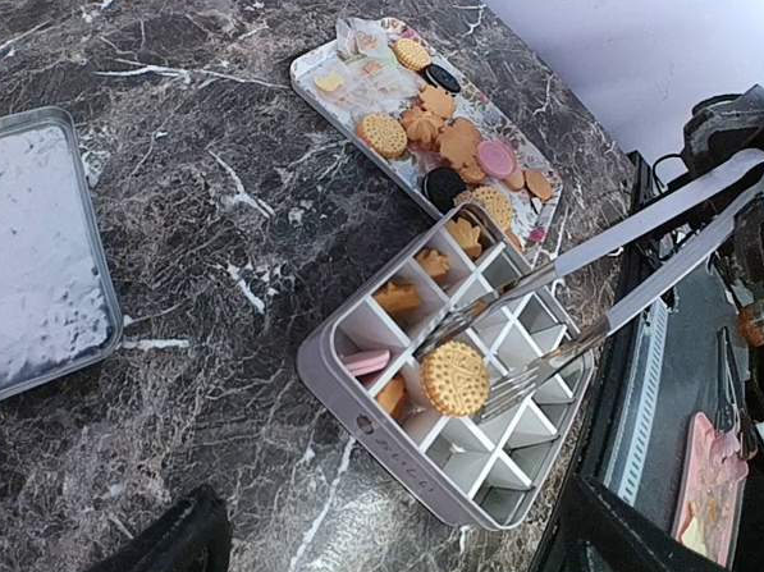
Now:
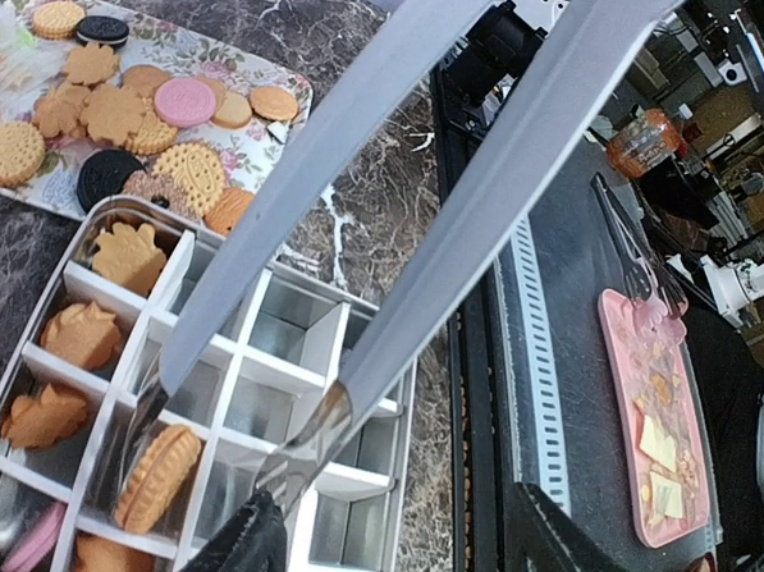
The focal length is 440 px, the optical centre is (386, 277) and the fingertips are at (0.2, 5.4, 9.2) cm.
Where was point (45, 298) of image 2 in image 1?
[428, 236]
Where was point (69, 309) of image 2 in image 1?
[432, 251]
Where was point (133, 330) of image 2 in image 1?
[467, 280]
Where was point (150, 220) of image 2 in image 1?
[480, 225]
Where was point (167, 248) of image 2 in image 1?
[483, 246]
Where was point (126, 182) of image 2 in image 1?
[459, 194]
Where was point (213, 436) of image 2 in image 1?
[488, 355]
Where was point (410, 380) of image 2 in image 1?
[583, 385]
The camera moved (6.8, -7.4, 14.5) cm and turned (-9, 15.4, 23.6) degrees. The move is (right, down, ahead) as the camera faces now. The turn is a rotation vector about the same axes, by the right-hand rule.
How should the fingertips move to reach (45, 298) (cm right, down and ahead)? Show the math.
Match in image 1: (428, 236)
Lens distortion: too large to triangulate
Estimated depth ~ 14.1 cm
Right of the camera ~ -13.8 cm
Down from the camera ~ 0.9 cm
Offset = (right, down, depth) - fingertips = (-13.8, 0.9, 14.1) - (0.2, 5.4, 9.2) = (-14.0, -4.5, 4.9) cm
Is that point where the fingertips would close? no
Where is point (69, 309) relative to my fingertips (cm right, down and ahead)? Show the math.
Match in image 1: (432, 251)
Lens distortion: too large to triangulate
Estimated depth ~ 15.7 cm
Right of the camera ~ -13.8 cm
Down from the camera ~ 1.4 cm
Offset = (right, down, depth) - fingertips = (-13.8, 1.4, 15.7) - (0.2, 5.4, 9.2) = (-14.0, -4.0, 6.5) cm
Is that point where the fingertips would close? no
